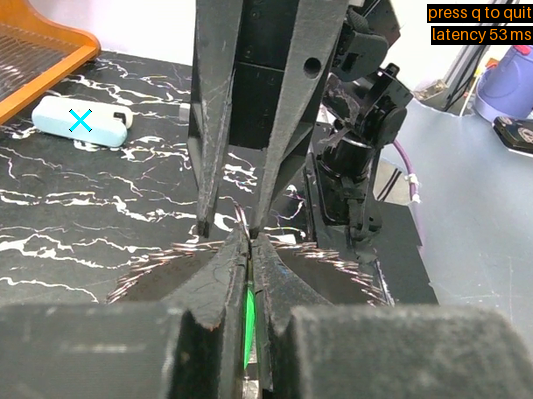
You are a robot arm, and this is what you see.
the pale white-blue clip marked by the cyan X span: 11cm
